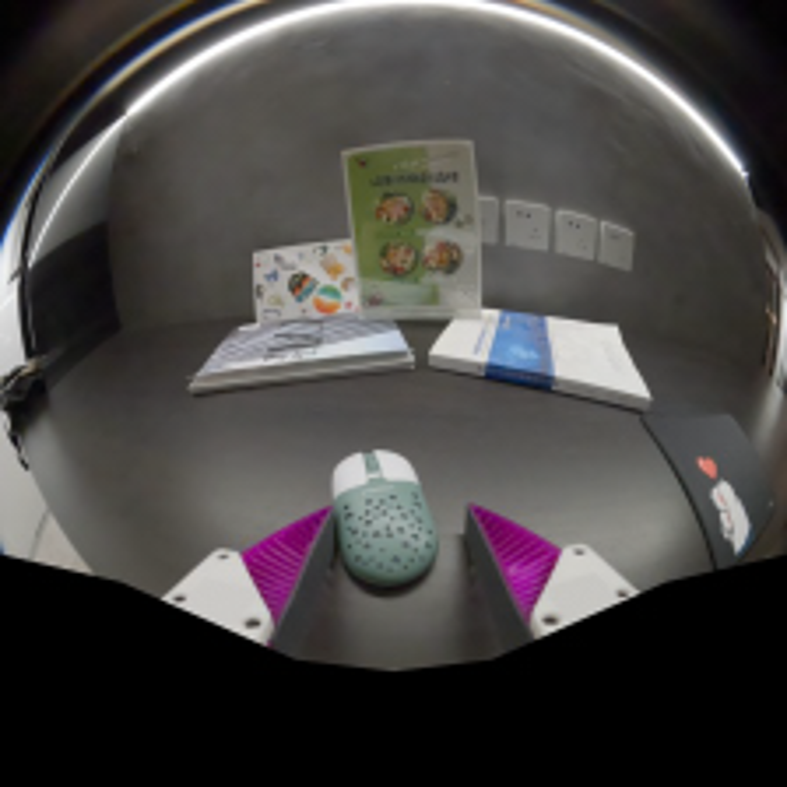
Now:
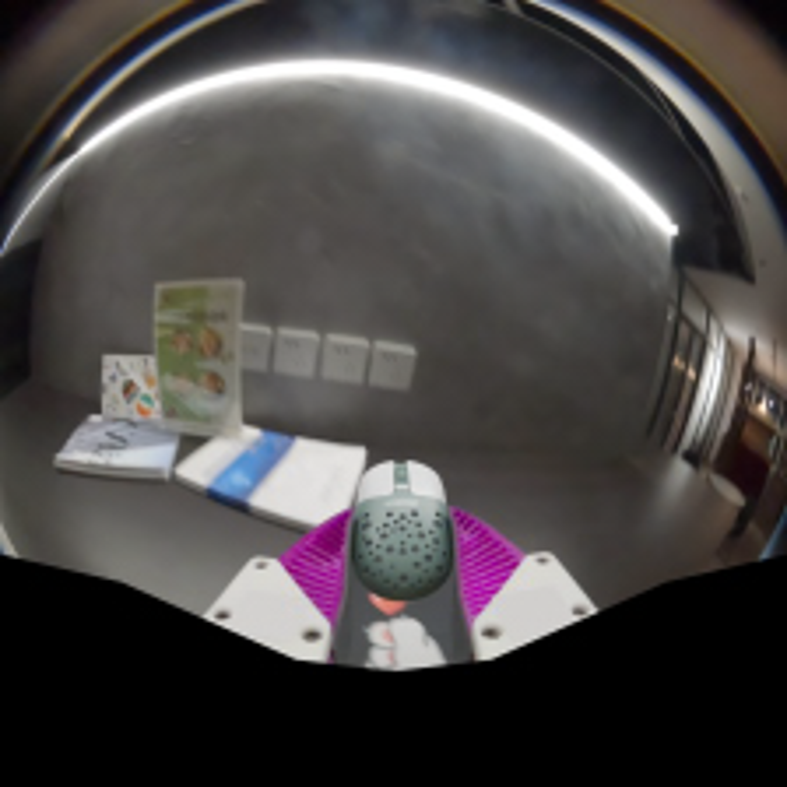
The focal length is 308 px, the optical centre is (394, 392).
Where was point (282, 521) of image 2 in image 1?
[590, 395]
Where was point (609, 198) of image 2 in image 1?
out of view
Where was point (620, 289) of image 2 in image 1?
out of view
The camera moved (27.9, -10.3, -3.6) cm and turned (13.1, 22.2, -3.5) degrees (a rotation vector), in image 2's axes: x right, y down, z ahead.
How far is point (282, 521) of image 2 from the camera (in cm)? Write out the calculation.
Same point in image 1: (590, 395)
Lens distortion: too large to triangulate
Depth ≈ 43.0 cm
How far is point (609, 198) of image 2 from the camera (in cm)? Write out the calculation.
Same point in image 1: out of view, so can't triangulate
Depth ≈ 63.8 cm
